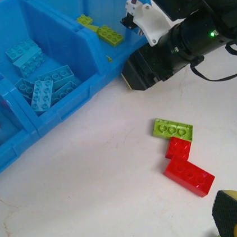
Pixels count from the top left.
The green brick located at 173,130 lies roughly 30.8 centimeters from the fingertips.
